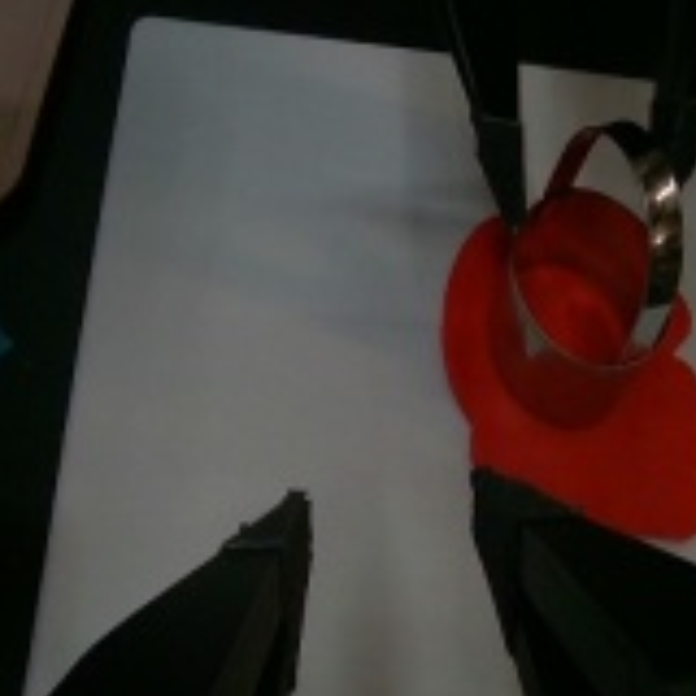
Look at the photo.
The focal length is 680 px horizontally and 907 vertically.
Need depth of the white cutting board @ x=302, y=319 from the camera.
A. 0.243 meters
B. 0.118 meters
A. 0.243 meters

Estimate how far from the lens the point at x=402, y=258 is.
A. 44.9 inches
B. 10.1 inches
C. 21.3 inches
B. 10.1 inches

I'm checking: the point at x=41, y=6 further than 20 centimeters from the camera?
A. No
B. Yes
B. Yes

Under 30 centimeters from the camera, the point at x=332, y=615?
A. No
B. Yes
B. Yes

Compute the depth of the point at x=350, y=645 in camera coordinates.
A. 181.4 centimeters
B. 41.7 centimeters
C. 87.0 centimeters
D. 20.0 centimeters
D. 20.0 centimeters

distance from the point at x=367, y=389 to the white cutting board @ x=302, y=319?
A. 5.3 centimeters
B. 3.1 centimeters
B. 3.1 centimeters

